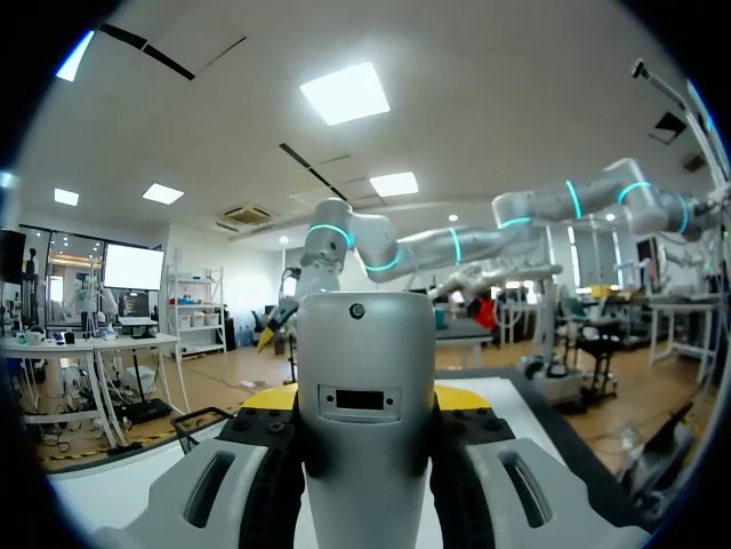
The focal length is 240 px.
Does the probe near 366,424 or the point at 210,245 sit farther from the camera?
point at 210,245
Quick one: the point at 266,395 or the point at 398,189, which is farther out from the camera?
point at 398,189
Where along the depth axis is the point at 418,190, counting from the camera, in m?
3.5
